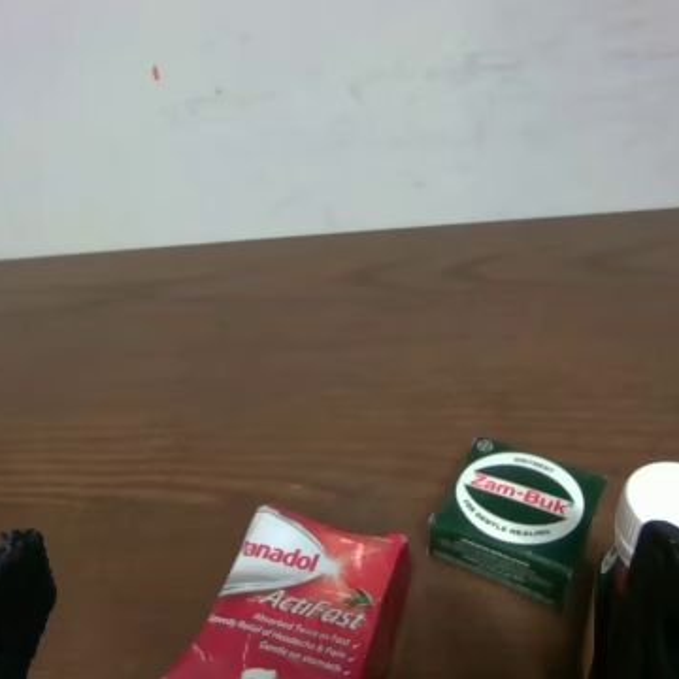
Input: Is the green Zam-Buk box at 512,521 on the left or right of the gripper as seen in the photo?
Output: right
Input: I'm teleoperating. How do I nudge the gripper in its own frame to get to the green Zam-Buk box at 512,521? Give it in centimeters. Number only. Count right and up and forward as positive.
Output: 8.3, -11.6, 13.4
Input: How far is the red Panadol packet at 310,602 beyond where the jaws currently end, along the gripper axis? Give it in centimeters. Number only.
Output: 9.4
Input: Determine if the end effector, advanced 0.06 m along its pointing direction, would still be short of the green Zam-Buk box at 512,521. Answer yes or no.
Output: yes
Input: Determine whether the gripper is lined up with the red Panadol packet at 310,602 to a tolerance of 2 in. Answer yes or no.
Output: no
